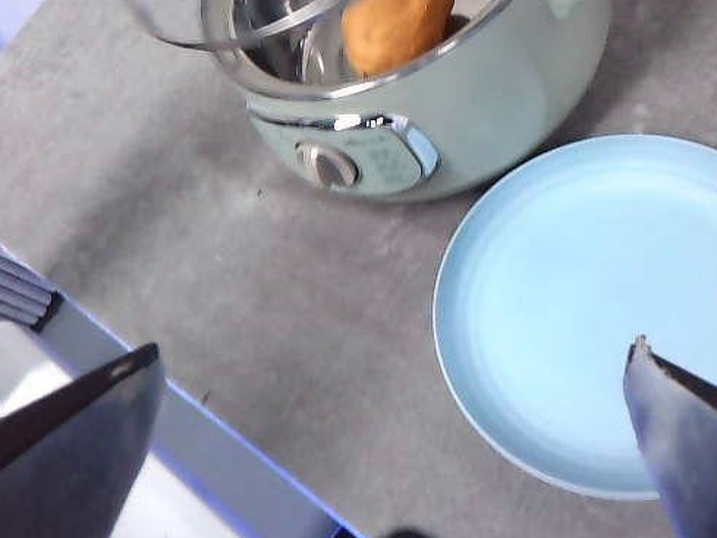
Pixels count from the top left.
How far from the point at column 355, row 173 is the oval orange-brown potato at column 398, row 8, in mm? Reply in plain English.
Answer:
It comes to 106 mm.
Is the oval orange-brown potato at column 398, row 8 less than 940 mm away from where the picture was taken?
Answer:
yes
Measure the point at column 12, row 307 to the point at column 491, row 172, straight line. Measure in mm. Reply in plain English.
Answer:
approx 1450 mm
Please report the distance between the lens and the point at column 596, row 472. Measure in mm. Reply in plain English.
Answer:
I'd say 331 mm.
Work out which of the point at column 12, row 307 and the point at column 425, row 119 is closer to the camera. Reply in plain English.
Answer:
The point at column 425, row 119 is nearer.
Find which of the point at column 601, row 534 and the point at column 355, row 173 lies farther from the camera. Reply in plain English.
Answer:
The point at column 355, row 173 lies farther out.
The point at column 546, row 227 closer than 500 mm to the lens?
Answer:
yes
